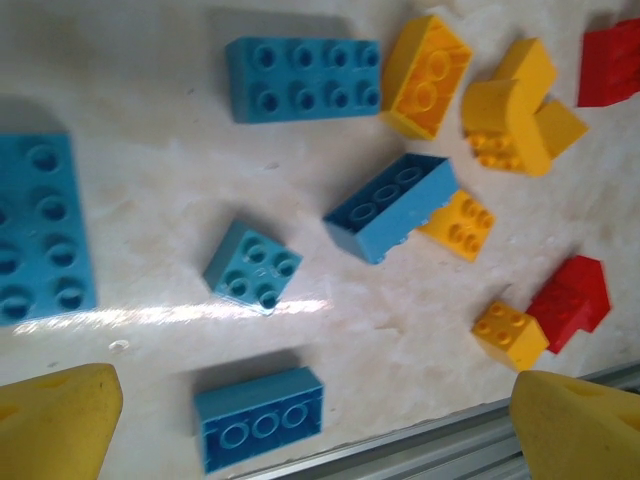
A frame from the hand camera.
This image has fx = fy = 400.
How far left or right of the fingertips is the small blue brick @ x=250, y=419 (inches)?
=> Roughly 1.3 inches left.
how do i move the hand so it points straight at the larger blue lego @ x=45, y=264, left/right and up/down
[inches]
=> 3.6 inches left and 0.3 inches up to line up with the larger blue lego @ x=45, y=264.
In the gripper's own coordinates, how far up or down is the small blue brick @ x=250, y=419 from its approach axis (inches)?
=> Nudge it 3.5 inches down.
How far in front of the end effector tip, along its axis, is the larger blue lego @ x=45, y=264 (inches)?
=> 1.8 inches along the approach axis.
